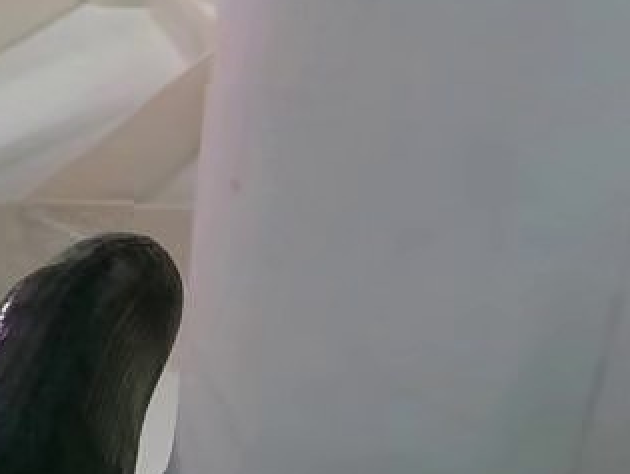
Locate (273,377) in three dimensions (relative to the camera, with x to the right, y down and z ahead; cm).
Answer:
(-0.3, 1.0, 5.8)

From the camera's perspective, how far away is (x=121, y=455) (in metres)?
0.069

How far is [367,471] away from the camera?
5.7 cm

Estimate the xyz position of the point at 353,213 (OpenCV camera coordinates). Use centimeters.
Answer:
(0.2, -0.2, 5.5)

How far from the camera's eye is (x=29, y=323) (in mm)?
68

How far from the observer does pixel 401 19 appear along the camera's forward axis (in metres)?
0.053

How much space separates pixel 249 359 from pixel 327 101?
19 millimetres

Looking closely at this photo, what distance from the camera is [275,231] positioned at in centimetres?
5.7

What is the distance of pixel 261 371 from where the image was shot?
0.059 meters

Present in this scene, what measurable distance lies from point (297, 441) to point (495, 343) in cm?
1.5

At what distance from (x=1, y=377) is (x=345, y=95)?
3.5 centimetres

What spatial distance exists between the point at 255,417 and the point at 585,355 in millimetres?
23

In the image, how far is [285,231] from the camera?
0.057m

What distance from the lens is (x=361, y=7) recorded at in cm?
5.4

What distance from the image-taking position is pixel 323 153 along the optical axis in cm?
5.5

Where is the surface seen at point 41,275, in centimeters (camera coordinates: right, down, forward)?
(-2.7, 0.4, 7.8)
